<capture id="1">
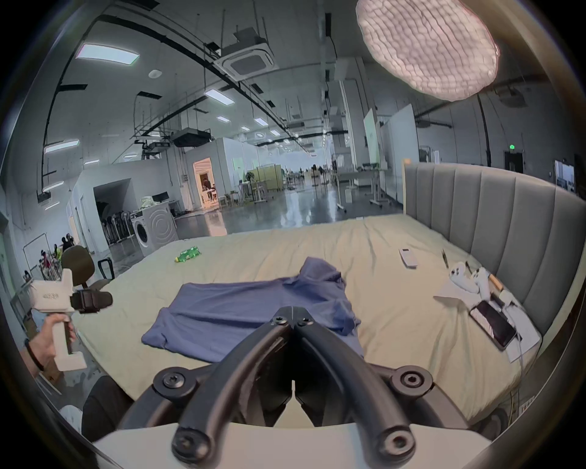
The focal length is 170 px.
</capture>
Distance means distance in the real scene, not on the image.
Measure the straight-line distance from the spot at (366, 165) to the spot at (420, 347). Around 3.69 m.
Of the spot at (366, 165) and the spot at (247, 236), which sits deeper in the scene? The spot at (366, 165).
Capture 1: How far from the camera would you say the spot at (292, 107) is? Around 6.71 m.
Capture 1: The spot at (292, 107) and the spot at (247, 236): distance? Around 8.17 m.
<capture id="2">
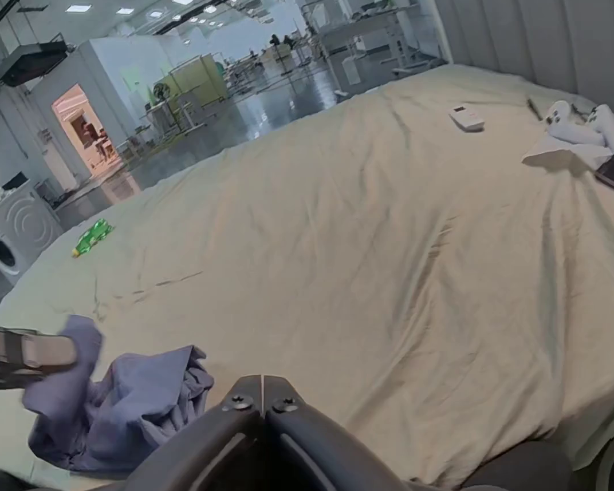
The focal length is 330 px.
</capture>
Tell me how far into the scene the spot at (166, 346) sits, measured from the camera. Around 0.41 m.
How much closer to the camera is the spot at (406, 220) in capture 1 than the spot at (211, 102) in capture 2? 5.61 m.
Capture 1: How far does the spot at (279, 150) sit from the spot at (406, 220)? Around 7.28 m.
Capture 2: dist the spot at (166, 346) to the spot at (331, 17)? Around 7.56 m.
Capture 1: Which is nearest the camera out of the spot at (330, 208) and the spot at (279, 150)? The spot at (330, 208).
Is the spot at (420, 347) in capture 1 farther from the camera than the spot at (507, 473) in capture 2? Yes.
